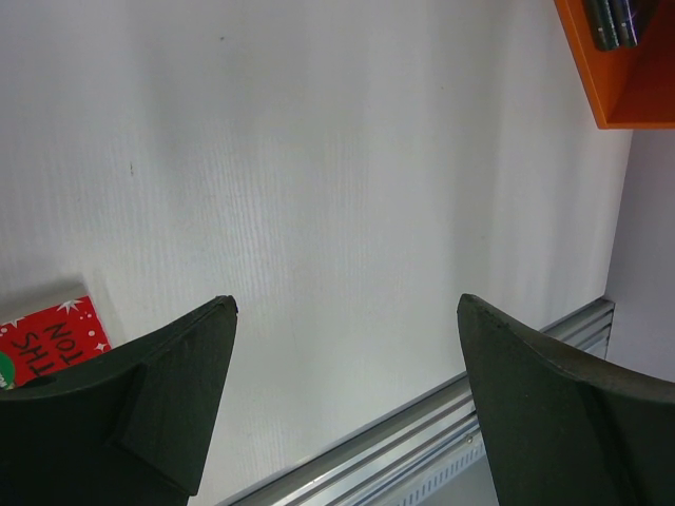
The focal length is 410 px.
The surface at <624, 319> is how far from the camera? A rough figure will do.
77 cm.
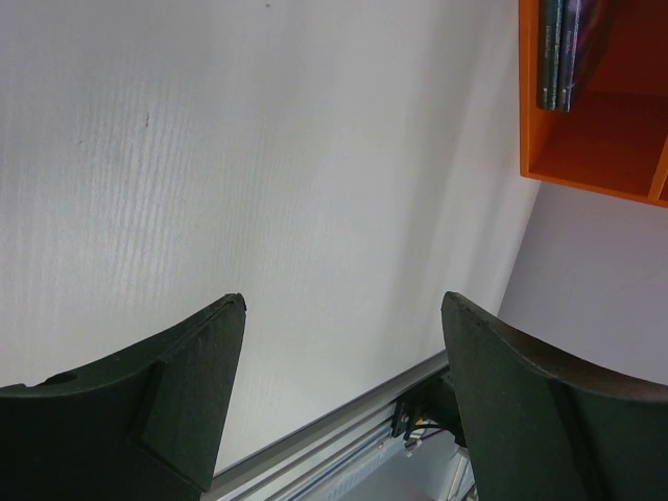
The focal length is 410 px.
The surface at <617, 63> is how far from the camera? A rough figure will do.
66 cm.
